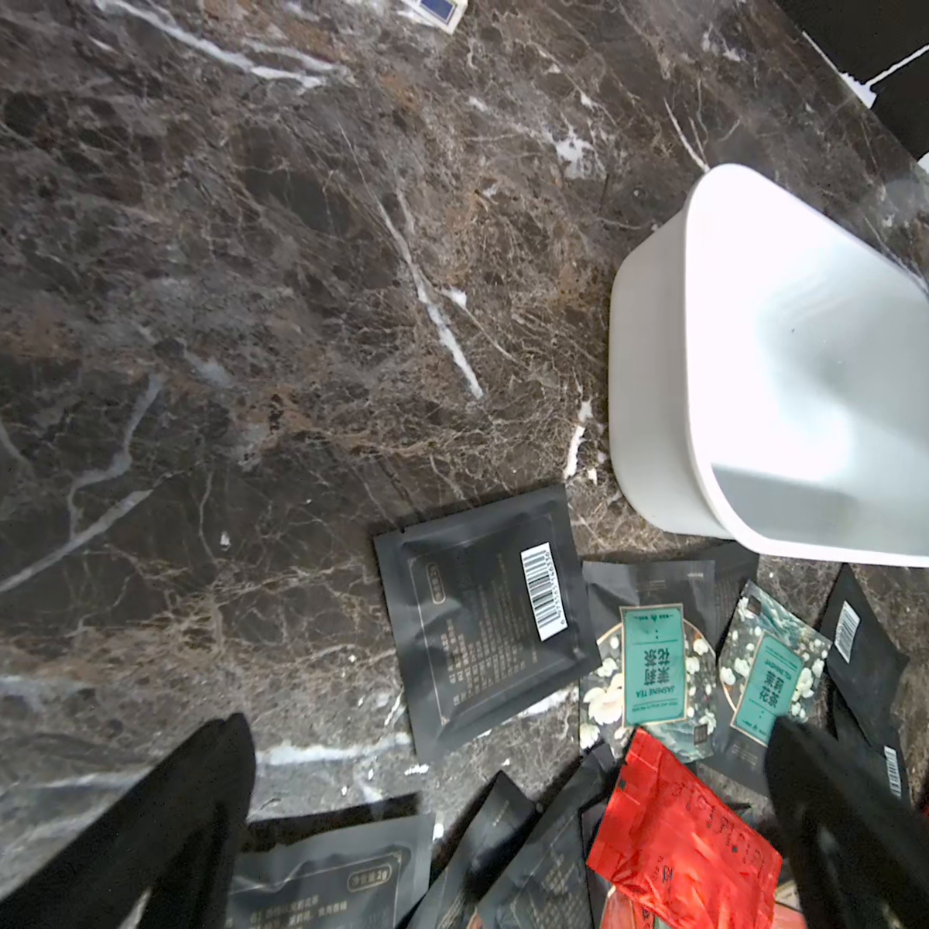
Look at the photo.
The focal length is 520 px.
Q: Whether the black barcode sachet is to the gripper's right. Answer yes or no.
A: No.
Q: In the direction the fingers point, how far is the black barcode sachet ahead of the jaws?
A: 9.2 centimeters.
